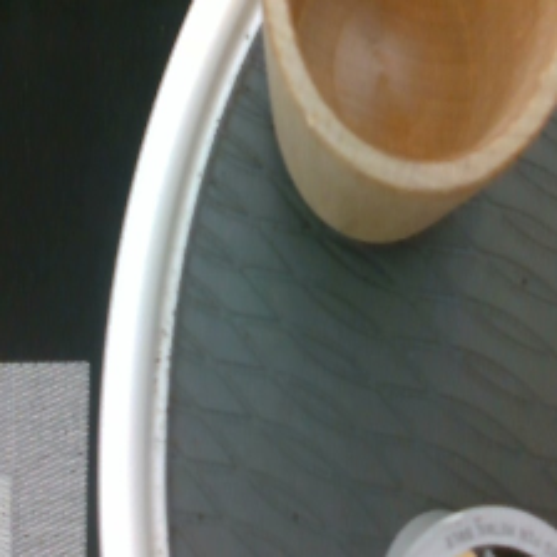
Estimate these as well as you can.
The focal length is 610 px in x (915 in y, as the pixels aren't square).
depth of pixel (304, 222)
[m]

0.18 m

Based on this photo, what's the distance between pixel (468, 468) and the tan cup at pixel (399, 105) (m)?

0.07 m

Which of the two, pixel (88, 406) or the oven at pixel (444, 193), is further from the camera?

no oven in this image

